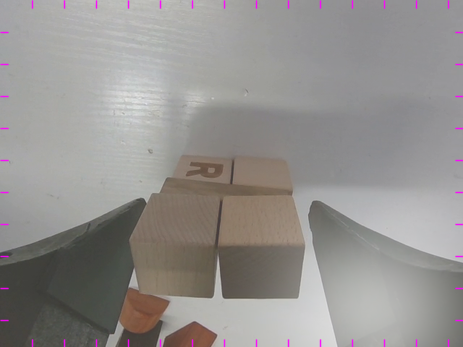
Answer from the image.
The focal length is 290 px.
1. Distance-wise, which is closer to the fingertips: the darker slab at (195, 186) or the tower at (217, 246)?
the darker slab
